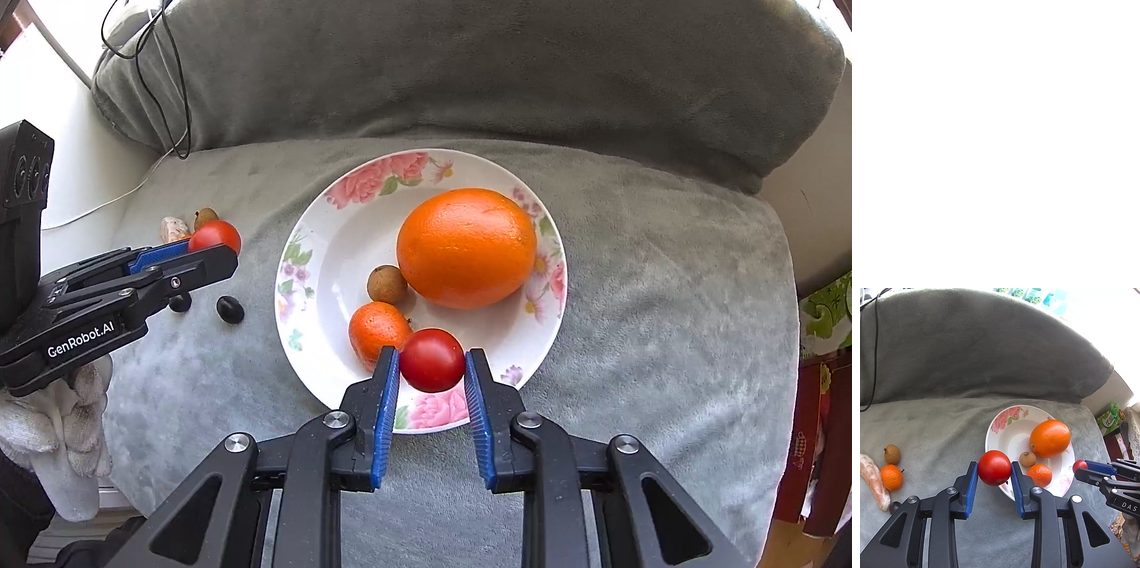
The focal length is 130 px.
Input: How long would a straight line from point column 1072, row 395 to the tomato at column 994, row 468 be? No need to be exact. Say it as you would aloud.
Output: three hundred seventy-two millimetres
Input: What's the distance to point column 1072, row 395 from the camera position? No need to be exact. Say it as you would aloud.
Output: three hundred sixty-two millimetres
Input: So how far away from us is the plate at column 1007, row 436 in this picture? No need to be exact. Say it as you would aloud.
Output: two hundred twenty-four millimetres
Input: Estimate depth: the tomato at column 994, row 468. No need to be exact. Say it as you would aloud.
Output: one hundred four millimetres
Input: how much deeper in the frame is point column 1026, row 406 than point column 946, row 355
No need to be exact. Say it as you would aloud.
Output: seventy-one millimetres
Input: Does point column 1069, row 386 fall at a range of less than 200 millimetres from the camera? True or false?
Output: false
Input: Work out how far point column 917, row 517 is from the camera's viewpoint. No need to be exact. Say it as you would aloud.
Output: fifty-two millimetres
